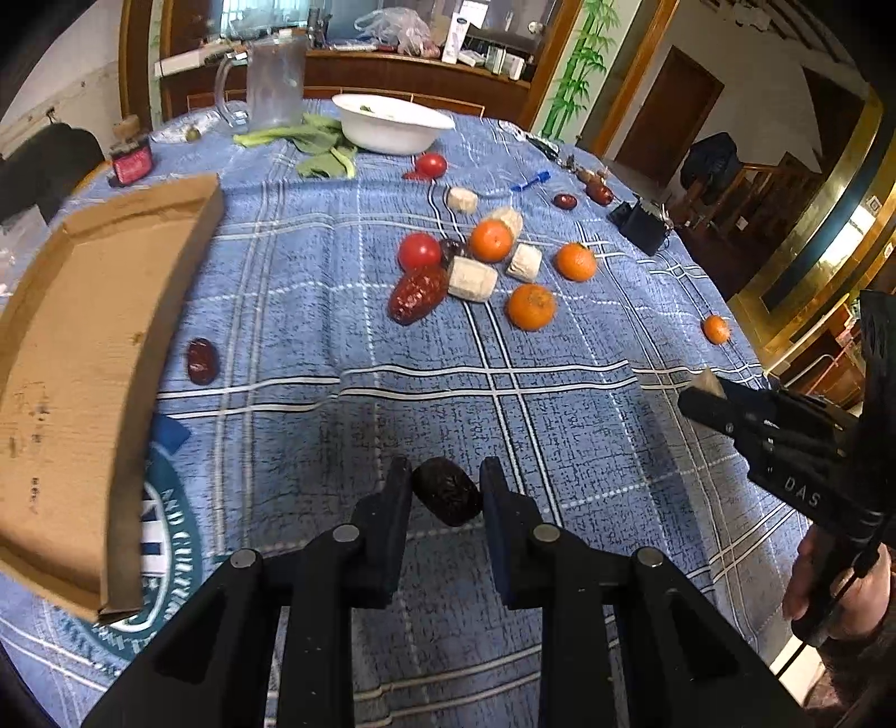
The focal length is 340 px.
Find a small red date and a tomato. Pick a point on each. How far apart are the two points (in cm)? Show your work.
Small red date: at (421, 289), depth ~ 19.9 cm
Tomato: at (418, 251), depth ~ 21.5 cm
Gap across the image ~ 3.1 cm
Depth gap = 21.5 - 19.9 = 1.6 cm
Straight-line distance = sqrt(gap across the image**2 + depth gap**2) = sqrt(3.1**2 + 1.6**2) = 3.5 cm
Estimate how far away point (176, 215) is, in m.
0.206
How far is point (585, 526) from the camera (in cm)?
16.1
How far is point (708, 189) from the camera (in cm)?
199.7
